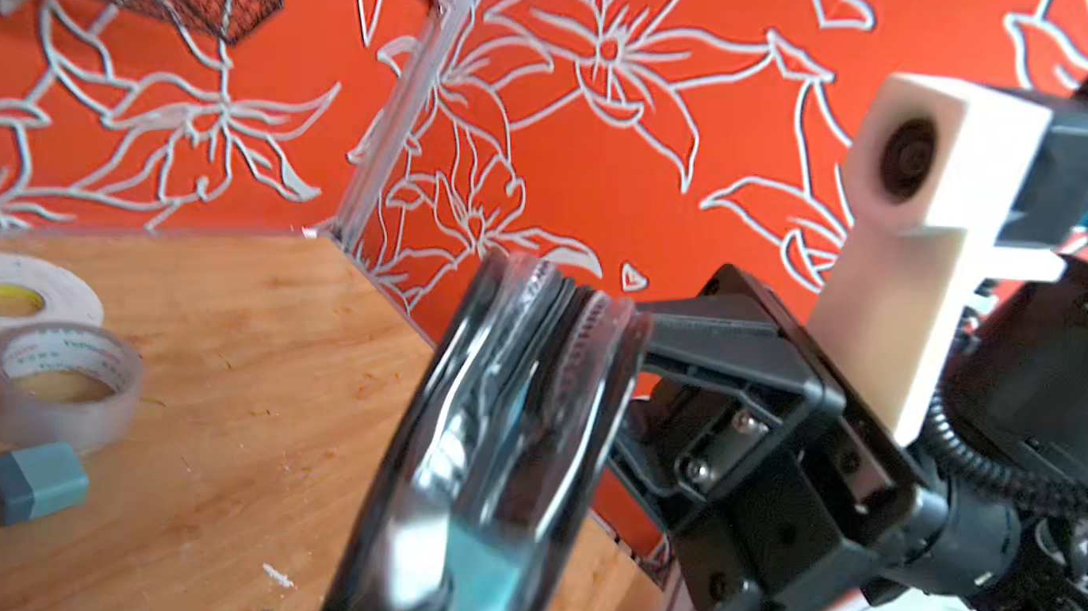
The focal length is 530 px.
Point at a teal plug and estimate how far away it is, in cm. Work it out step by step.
Pixel: (35, 479)
Opposite edges: (25, 449), (46, 514)
Apparent span = √((46 − 25)² + (514 − 449)²) = 68 px
Real span ≈ 4.4 cm
Depth = focal length × real span / apparent span = 530 × 4.4 / 68 = 34.3 cm
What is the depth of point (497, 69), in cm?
78.4
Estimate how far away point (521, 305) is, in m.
0.11
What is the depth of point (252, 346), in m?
0.59
